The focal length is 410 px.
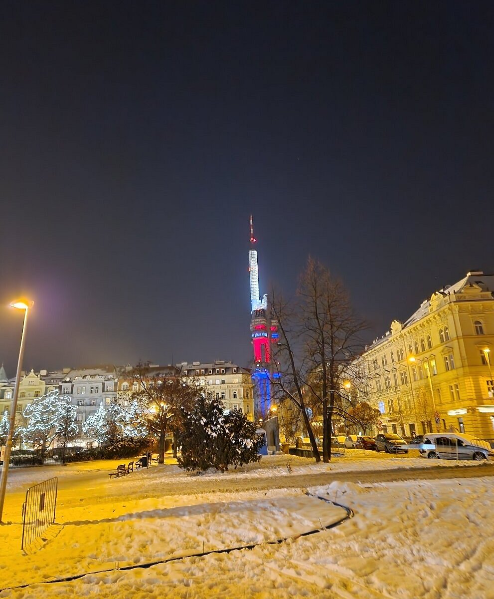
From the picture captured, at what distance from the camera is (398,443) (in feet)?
122

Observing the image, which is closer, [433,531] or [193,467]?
[433,531]

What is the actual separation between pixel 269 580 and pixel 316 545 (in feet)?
5.29

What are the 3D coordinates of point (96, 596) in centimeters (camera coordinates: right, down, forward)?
(-208, 410, 574)

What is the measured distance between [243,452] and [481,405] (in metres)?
33.9

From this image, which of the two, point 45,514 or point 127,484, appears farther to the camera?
point 127,484

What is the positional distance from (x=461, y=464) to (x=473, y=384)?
28444 mm

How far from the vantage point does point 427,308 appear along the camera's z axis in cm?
5772

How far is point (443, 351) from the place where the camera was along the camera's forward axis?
50344 mm

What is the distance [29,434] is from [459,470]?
194ft

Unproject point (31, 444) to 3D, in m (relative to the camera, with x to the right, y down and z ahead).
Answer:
(-32.74, 21.94, 63.06)

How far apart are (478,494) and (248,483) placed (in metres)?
8.66

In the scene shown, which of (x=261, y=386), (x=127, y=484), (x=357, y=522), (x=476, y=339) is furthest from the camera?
(x=476, y=339)

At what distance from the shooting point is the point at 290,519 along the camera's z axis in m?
9.07

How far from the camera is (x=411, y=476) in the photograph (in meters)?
16.0

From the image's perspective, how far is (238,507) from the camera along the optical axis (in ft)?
34.8

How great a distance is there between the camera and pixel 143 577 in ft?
20.7

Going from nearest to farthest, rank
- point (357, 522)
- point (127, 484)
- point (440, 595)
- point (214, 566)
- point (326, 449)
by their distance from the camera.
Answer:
1. point (440, 595)
2. point (214, 566)
3. point (357, 522)
4. point (127, 484)
5. point (326, 449)

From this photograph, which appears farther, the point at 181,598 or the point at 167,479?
the point at 167,479

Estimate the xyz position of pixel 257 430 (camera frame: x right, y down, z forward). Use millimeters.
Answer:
(748, 9350, 29641)

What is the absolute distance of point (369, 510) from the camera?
364 inches

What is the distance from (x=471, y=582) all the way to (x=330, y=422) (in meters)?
20.0

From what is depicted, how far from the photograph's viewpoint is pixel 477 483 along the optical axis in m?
12.7
